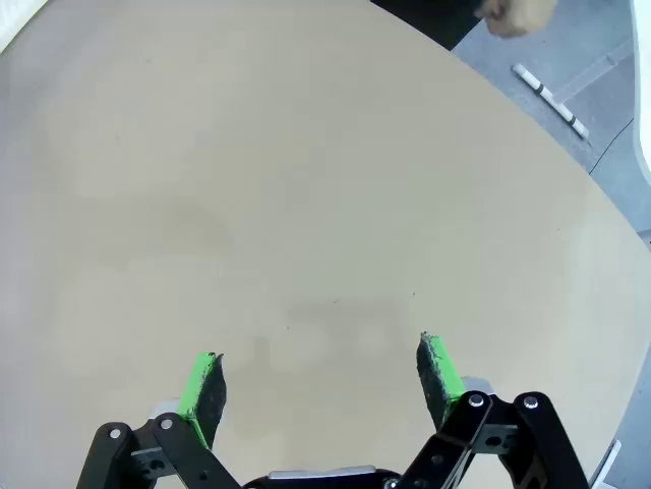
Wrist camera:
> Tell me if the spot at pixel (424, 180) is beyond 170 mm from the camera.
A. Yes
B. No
A
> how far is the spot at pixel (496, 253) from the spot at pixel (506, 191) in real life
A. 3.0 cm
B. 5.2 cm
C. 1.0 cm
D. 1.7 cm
B
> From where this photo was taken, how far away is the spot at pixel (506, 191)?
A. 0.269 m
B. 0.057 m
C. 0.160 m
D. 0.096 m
A
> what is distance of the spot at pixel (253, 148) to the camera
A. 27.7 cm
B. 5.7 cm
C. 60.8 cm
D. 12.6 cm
A
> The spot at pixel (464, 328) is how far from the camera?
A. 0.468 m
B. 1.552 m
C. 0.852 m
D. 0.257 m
D
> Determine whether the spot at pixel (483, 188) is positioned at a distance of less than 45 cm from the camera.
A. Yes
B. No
A
